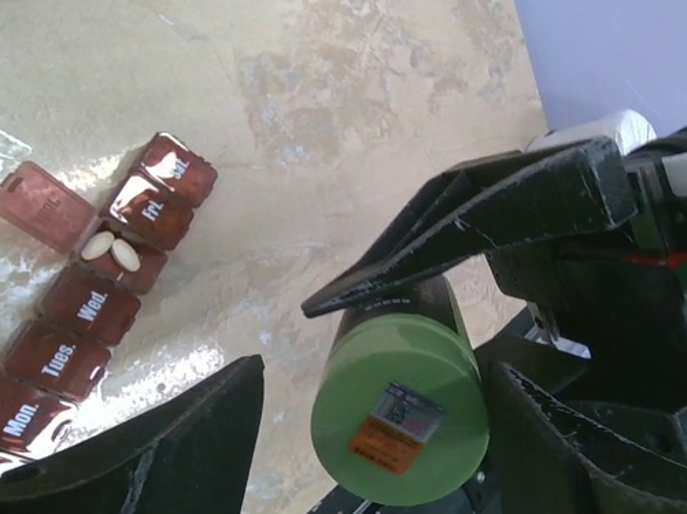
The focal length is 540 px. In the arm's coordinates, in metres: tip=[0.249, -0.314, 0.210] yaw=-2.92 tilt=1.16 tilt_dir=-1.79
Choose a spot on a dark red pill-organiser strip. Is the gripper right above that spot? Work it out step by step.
Dark red pill-organiser strip: at (19, 413)
Going straight down, the gripper lands at: (372, 369)
Offset right in the picture ~ -0.051 m
Offset up in the picture ~ -0.022 m
Picture right, in the arm's axes = (cos(yaw), sin(yaw)) = (cos(-2.92), sin(-2.92)) = (-0.976, -0.220)
Picture up, in the arm's axes = (-sin(yaw), cos(yaw)) = (0.220, -0.976)
Move = offset right * picture right + offset up * picture up = -0.051 * (-0.976, -0.220) + (-0.022) * (0.220, -0.976) = (0.045, 0.033) m
New position = tip + move = (0.249, -0.314) + (0.045, 0.033) = (0.294, -0.281) m
Distance to move = sqrt(0.045**2 + 0.033**2) = 0.056 m
Lined up (within 0.02 m)? 0.056 >= 0.02, so no
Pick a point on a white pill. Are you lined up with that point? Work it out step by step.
White pill: at (126, 257)
Going straight down, the gripper lands at: (372, 369)
Offset right in the picture ~ -0.008 m
Offset up in the picture ~ 0.054 m
Picture right, in the arm's axes = (cos(yaw), sin(yaw)) = (cos(-2.92), sin(-2.92)) = (-0.976, -0.220)
Picture up, in the arm's axes = (-sin(yaw), cos(yaw)) = (0.220, -0.976)
Move = offset right * picture right + offset up * picture up = -0.008 * (-0.976, -0.220) + 0.054 * (0.220, -0.976) = (0.020, -0.051) m
New position = tip + move = (0.249, -0.314) + (0.020, -0.051) = (0.269, -0.365) m
Distance to move = sqrt(0.020**2 + (-0.051)**2) = 0.055 m
Lined up (within 0.02 m)? 0.055 >= 0.02, so no
